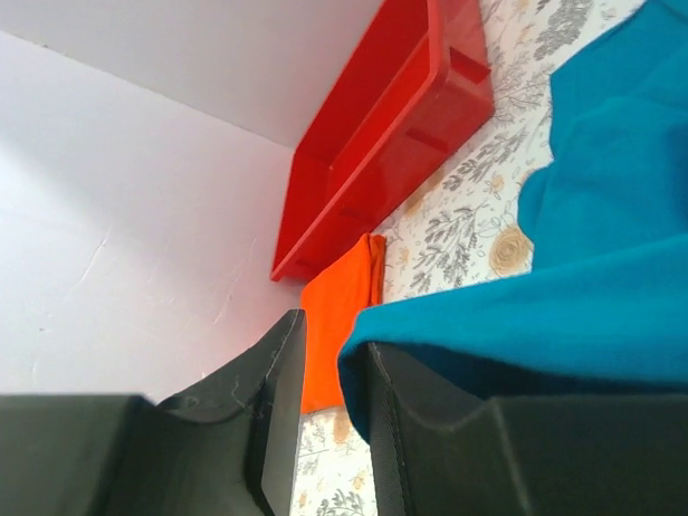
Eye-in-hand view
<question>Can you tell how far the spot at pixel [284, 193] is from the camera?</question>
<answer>Around 79.3 cm.</answer>
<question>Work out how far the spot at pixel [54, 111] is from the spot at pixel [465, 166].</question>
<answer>Around 62.5 cm.</answer>
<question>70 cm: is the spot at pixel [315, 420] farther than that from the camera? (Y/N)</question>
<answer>N.</answer>
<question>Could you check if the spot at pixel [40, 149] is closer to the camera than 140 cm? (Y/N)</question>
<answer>Y.</answer>
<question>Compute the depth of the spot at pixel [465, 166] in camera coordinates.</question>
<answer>Around 42.8 cm.</answer>
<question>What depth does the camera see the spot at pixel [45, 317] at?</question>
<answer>Around 54.7 cm.</answer>
